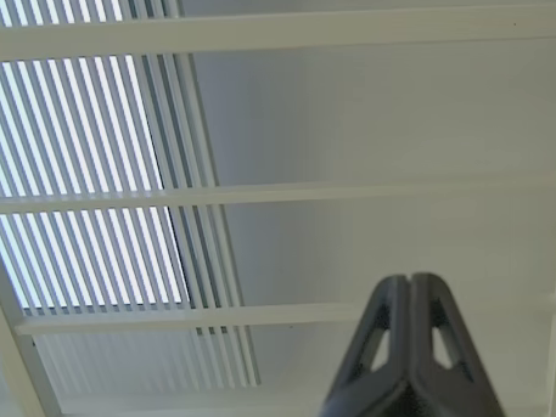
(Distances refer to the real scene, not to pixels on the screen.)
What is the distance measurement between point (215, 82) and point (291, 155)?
0.170 m

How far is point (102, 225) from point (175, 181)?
0.151m

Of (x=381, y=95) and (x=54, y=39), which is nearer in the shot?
(x=54, y=39)

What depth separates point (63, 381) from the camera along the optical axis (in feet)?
3.911

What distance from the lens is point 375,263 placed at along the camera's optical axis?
3.672 ft

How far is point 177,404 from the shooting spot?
46.42 inches

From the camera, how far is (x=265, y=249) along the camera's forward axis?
44.61 inches

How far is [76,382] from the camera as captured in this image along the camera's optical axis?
119.1cm

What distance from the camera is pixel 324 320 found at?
1076mm

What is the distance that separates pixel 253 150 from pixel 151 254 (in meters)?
0.258

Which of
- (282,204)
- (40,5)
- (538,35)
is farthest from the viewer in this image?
(282,204)

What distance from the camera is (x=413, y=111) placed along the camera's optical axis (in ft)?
3.237

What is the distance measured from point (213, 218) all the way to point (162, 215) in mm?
84

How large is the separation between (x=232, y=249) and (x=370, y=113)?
0.358 m

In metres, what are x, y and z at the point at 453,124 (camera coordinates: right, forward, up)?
(0.299, 0.989, 0.144)

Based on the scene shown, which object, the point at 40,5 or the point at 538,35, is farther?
the point at 40,5

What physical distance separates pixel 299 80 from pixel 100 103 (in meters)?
0.305

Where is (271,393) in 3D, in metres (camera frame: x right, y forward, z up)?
(-0.009, 1.164, -0.363)

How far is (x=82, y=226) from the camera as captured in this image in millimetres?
1075

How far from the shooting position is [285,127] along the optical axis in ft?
3.369

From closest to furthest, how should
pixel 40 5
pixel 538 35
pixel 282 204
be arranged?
pixel 538 35 < pixel 40 5 < pixel 282 204

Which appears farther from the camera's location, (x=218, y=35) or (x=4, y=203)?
(x=4, y=203)

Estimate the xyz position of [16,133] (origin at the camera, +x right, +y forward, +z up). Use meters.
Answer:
(-0.387, 0.988, 0.111)
